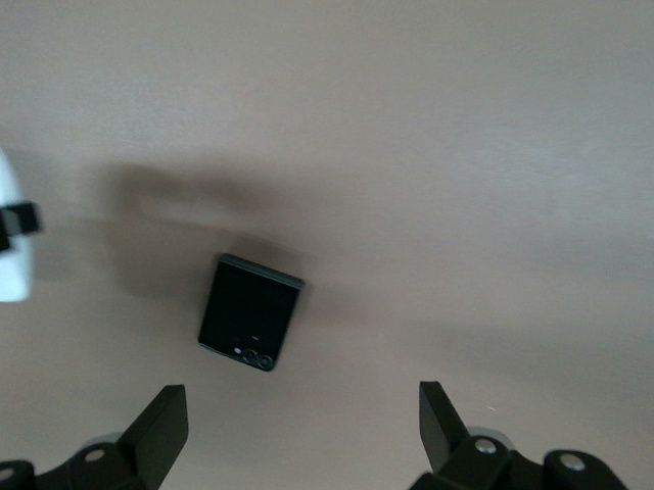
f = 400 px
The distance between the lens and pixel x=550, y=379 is 312 mm.
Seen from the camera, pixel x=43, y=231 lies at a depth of 346 mm.
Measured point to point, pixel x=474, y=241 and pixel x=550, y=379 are 128 mm apart.
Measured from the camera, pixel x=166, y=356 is 352 mm away.
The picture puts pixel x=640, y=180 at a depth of 280 mm.
